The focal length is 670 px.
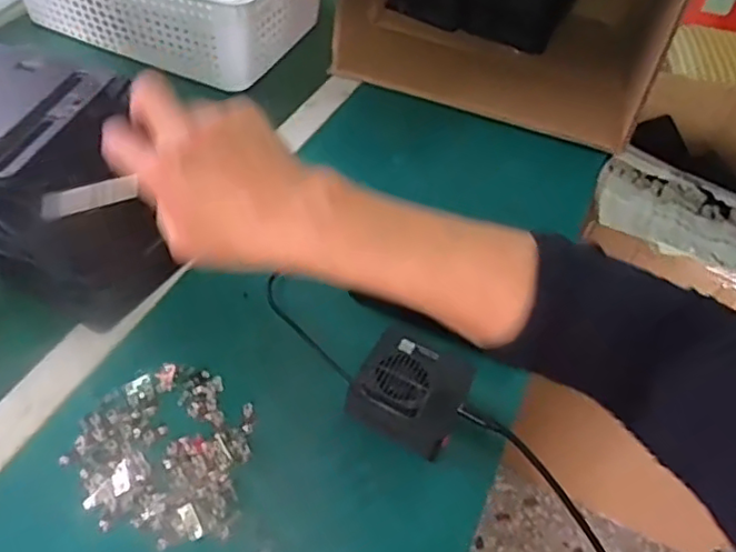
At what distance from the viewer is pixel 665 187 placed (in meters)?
1.22

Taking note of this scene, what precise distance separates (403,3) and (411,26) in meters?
0.04

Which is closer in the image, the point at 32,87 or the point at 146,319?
the point at 32,87

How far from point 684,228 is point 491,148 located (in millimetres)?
617

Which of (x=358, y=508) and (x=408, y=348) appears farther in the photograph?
(x=408, y=348)

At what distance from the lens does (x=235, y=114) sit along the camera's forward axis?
0.36m

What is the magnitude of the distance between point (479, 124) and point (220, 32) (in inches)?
12.22

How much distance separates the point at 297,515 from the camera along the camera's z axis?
462 millimetres

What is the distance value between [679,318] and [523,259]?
0.278 feet

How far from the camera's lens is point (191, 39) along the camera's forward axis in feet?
2.39

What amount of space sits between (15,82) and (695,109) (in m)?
1.18

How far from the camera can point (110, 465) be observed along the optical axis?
18.18 inches

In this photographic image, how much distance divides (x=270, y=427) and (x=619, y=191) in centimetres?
89.7

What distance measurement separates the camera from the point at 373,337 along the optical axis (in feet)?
1.74

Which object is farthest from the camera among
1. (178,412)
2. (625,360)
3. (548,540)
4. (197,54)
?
(548,540)

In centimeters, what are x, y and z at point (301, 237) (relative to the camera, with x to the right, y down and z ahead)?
(-3.4, -2.1, 34.2)

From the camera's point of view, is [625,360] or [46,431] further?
[46,431]

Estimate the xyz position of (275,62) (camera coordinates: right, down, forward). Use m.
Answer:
(-0.118, -0.271, 0.822)

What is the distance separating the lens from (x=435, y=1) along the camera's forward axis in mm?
887

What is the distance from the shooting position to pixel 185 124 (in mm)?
356

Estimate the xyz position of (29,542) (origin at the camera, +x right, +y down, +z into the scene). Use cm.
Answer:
(-21.1, 16.5, 42.6)

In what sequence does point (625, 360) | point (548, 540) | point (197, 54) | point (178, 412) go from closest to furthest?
point (625, 360), point (178, 412), point (197, 54), point (548, 540)

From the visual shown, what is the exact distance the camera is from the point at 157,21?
0.73 metres
